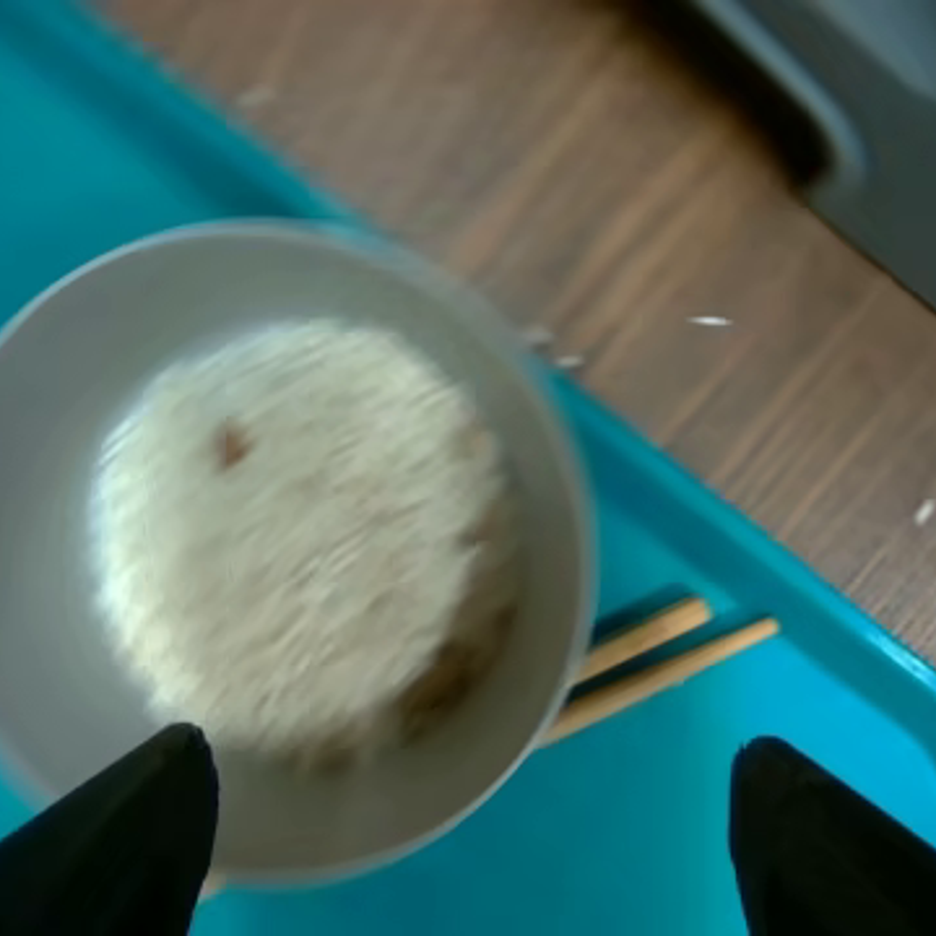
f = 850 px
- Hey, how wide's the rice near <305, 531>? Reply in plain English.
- 9.1 centimetres
